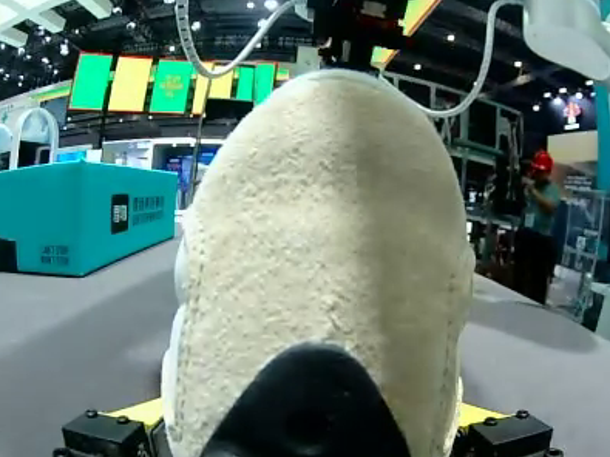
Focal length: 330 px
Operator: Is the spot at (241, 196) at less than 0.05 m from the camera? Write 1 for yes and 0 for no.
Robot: 0
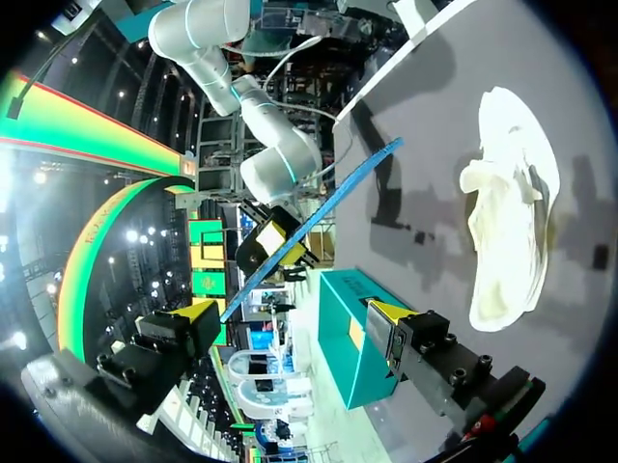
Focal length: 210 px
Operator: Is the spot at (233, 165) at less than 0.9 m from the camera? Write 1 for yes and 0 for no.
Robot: 0
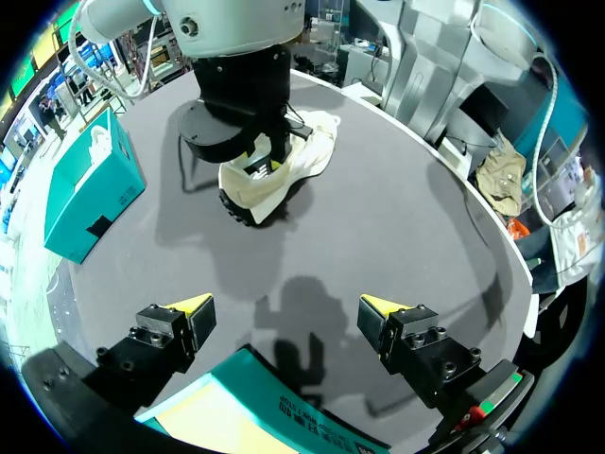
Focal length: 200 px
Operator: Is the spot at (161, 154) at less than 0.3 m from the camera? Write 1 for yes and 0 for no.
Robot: 0
